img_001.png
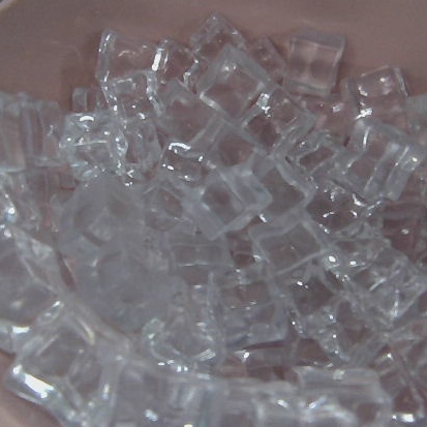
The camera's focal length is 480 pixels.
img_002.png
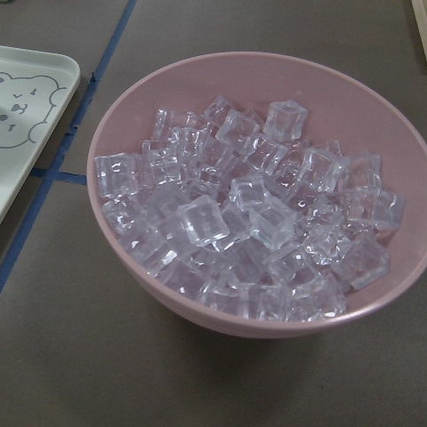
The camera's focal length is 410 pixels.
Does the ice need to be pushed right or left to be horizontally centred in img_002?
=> left
